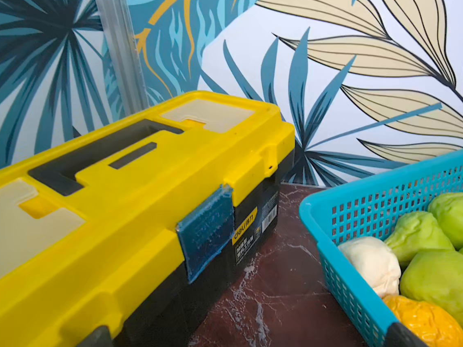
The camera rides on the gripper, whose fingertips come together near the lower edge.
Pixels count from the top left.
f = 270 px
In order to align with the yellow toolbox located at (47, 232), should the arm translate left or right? left
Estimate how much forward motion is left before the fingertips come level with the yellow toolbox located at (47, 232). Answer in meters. 0.076 meters
